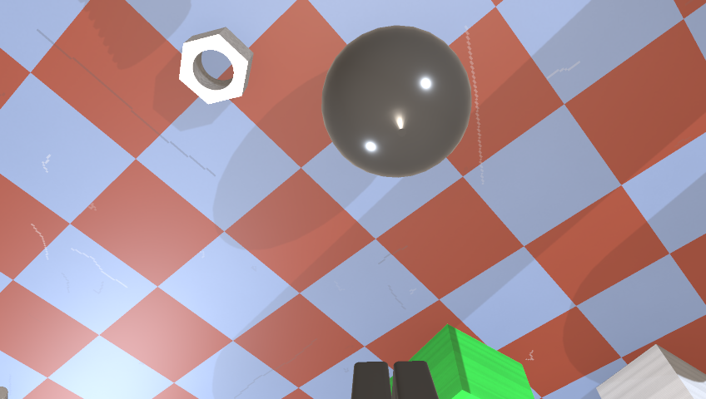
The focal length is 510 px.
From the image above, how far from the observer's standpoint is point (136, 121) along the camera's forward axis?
172mm

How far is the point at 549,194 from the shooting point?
187 mm

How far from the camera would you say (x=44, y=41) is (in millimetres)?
159

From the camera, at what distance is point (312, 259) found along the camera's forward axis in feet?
0.66

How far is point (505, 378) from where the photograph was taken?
0.701 ft

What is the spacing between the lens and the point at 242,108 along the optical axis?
17.0 cm

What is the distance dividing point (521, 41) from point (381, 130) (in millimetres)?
63

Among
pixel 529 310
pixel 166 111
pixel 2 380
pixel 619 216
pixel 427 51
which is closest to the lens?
pixel 427 51

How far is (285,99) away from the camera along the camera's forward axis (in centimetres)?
16.8

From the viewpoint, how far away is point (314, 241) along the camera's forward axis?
0.20 meters

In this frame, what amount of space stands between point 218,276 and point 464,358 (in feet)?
0.34

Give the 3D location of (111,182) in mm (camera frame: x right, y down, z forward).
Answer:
(-88, -6, 184)

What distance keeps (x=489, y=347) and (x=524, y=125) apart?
0.10 meters

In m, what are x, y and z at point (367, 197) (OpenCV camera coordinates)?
(0.005, -0.001, 0.187)

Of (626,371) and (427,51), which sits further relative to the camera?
(626,371)

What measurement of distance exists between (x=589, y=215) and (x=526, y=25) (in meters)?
0.08

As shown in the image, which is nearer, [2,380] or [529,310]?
[529,310]
